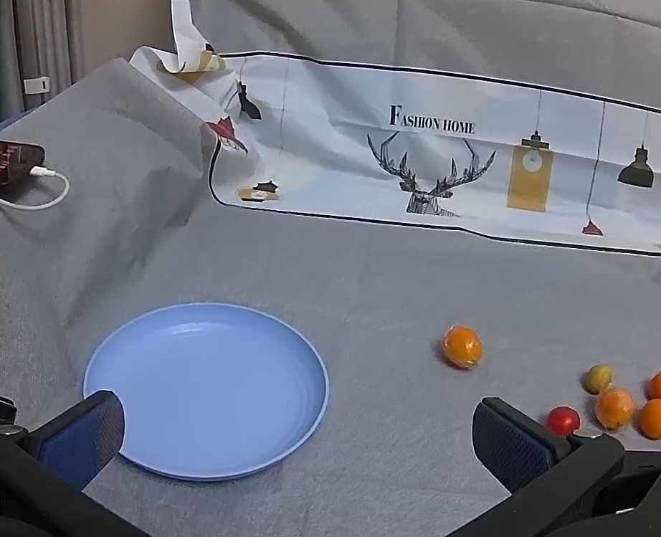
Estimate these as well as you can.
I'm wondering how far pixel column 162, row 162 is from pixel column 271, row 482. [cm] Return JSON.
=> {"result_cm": 41.5}
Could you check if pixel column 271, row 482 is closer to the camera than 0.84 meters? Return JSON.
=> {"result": true}
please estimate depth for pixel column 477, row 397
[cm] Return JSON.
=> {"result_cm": 46.4}
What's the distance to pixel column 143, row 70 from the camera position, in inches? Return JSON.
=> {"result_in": 26.3}
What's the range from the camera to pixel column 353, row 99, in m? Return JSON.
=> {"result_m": 0.794}
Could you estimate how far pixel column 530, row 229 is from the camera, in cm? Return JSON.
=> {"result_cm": 72.3}
